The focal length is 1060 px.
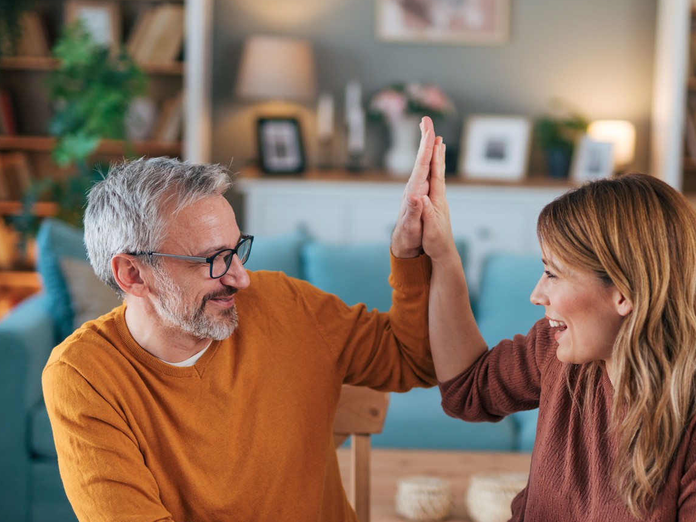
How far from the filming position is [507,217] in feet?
15.6

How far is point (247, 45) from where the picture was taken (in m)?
4.97

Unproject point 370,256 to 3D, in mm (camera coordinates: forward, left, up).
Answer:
(3699, -80, 17)

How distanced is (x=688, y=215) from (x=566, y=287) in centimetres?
18

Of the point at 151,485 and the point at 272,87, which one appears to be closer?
the point at 151,485

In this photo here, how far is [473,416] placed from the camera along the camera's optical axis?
5.36 ft

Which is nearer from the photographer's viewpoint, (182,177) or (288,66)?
(182,177)

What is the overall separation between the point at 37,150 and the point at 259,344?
3.83 m

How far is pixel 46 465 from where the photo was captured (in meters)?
3.14

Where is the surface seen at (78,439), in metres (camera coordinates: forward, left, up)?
(1.42, 0.36, -0.24)

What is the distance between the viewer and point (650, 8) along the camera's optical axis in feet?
16.9

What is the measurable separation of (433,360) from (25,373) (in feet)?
6.04

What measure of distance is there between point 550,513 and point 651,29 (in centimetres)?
420

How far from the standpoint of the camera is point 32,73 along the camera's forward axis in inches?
201

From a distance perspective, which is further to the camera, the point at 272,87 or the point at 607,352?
the point at 272,87

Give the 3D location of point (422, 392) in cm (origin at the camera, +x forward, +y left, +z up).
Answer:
(351, -25, -44)

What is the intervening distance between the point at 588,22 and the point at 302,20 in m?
1.42

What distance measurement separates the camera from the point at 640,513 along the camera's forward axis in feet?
4.32

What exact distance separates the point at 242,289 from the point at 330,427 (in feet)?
0.88

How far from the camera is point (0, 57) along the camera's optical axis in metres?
4.74

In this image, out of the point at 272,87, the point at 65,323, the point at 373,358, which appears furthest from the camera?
the point at 272,87

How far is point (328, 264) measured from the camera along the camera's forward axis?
145 inches

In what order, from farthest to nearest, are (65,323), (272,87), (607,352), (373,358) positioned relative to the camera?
(272,87) > (65,323) > (373,358) > (607,352)
